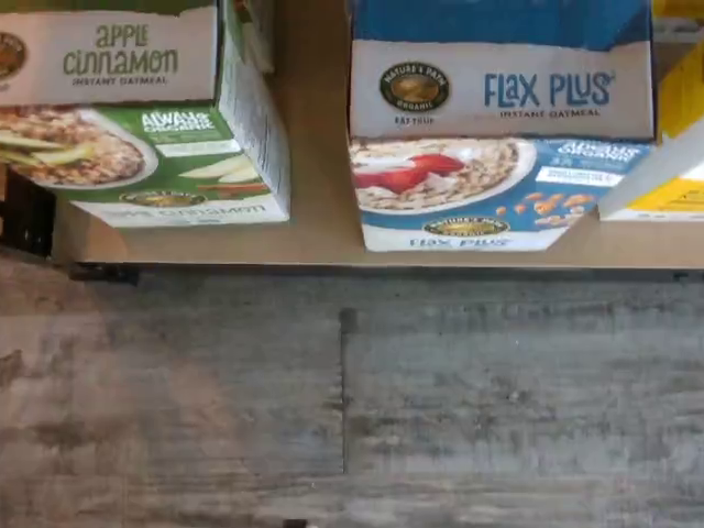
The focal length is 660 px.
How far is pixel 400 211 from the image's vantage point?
35.5cm

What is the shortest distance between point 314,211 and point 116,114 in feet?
0.681

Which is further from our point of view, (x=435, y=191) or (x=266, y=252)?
(x=266, y=252)

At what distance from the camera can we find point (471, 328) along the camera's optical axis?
53.5cm

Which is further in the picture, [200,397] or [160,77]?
[200,397]

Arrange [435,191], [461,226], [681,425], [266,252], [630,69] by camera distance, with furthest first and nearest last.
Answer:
1. [681,425]
2. [266,252]
3. [461,226]
4. [435,191]
5. [630,69]

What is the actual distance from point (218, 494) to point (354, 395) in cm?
13.4

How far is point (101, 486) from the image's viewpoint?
54.0 centimetres

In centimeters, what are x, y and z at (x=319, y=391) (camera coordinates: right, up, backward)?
(-3.4, -9.3, -53.7)

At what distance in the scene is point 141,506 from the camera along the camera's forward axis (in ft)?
1.759

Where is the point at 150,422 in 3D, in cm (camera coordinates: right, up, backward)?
(-17.2, -11.9, -54.3)

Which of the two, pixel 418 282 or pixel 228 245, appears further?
pixel 418 282

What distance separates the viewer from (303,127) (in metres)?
0.480

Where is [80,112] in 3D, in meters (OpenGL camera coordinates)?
(-0.116, 0.068, -0.277)

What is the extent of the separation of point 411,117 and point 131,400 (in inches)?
15.05

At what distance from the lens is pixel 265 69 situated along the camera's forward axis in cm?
47.5

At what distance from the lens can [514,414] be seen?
526mm

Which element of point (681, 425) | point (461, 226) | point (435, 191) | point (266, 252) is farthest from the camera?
point (681, 425)

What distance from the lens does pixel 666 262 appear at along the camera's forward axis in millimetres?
462

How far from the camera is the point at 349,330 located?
1.774ft

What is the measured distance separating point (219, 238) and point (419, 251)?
143 millimetres

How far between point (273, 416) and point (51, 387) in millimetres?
187

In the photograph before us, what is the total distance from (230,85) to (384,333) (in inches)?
11.42
